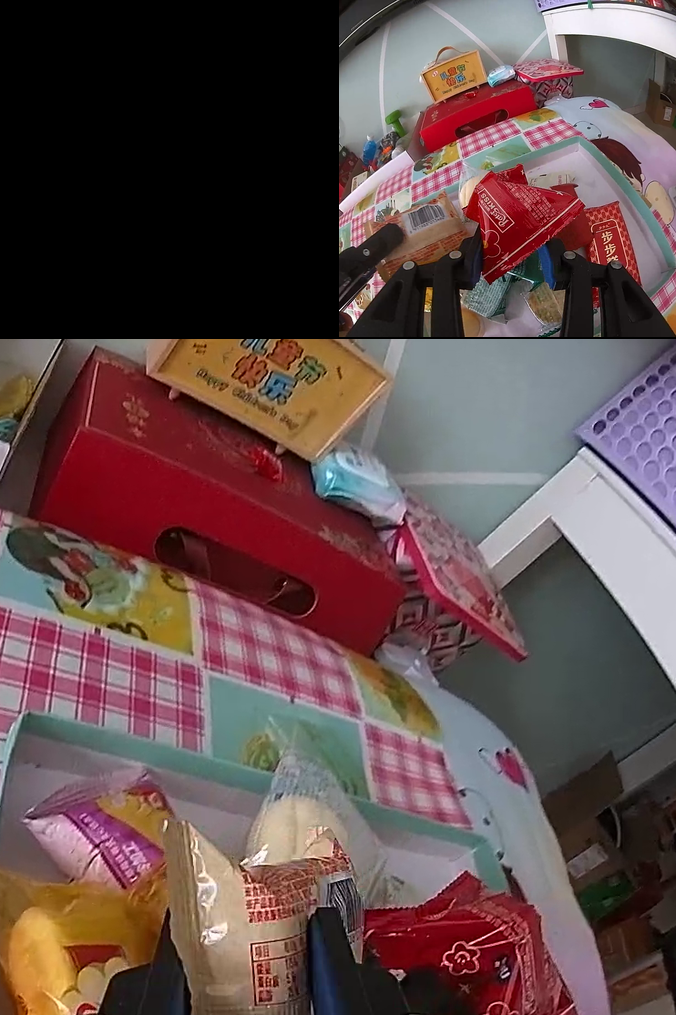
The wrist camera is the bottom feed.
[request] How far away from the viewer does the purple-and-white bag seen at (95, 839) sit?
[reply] Around 155 millimetres.
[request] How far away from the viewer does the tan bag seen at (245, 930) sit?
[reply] Around 99 millimetres.
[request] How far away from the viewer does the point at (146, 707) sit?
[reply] Around 251 millimetres.
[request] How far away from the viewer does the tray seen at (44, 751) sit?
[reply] Around 186 millimetres.
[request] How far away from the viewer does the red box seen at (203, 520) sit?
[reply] Around 393 millimetres.
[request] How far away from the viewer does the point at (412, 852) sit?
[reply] Around 317 millimetres.
